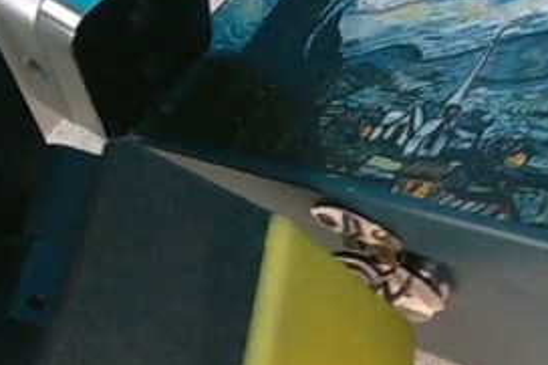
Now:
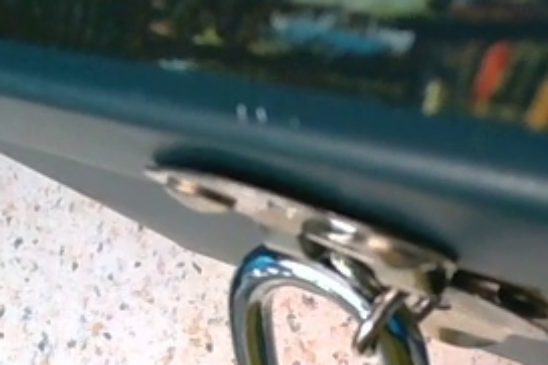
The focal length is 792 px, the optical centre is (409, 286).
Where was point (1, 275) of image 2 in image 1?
hidden
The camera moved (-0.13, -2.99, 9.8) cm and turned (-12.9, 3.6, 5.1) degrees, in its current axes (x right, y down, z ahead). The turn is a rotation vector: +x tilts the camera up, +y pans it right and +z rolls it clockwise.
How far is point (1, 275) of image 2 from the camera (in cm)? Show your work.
Same point in image 1: hidden, so can't triangulate
Estimated depth ≈ 20.6 cm
